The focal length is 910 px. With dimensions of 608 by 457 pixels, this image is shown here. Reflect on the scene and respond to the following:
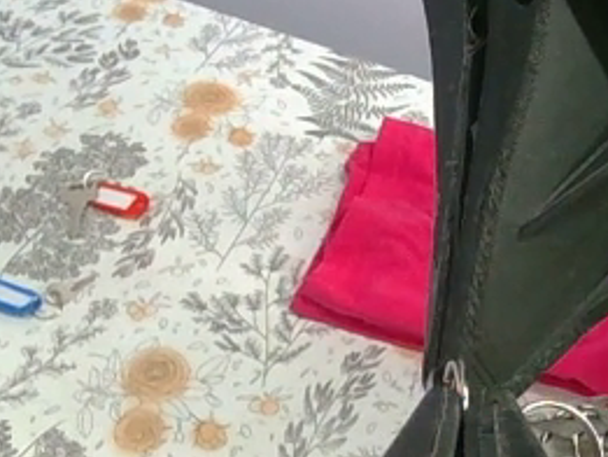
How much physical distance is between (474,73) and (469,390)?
0.060 m

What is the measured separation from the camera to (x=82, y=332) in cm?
58.5

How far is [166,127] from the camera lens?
738 millimetres

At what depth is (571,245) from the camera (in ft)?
0.553

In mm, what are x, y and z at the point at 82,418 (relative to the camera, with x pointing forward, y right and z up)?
(540, -123, -109)

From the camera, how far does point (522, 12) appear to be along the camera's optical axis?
0.157 metres

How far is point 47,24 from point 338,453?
0.489 metres

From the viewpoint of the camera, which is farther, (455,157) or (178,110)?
(178,110)

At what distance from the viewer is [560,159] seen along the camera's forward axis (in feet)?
0.547

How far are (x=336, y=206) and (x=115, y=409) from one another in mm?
211

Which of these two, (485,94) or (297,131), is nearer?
(485,94)

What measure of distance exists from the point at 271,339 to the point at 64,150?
23.4cm

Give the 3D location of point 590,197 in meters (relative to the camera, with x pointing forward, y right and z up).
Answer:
(0.170, 0.055, 0.006)

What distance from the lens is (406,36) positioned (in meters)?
0.848

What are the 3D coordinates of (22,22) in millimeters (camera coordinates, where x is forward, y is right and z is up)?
(834, -231, 172)

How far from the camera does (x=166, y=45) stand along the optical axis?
32.31 inches

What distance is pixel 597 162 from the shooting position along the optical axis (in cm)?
16.8

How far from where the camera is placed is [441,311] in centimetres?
16.8

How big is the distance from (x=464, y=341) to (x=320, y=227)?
503mm

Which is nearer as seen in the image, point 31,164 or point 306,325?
point 306,325

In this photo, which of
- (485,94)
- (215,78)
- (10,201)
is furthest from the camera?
(215,78)

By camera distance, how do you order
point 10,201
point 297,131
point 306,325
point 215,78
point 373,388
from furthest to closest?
1. point 215,78
2. point 297,131
3. point 10,201
4. point 306,325
5. point 373,388

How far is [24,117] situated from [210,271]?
0.698 feet
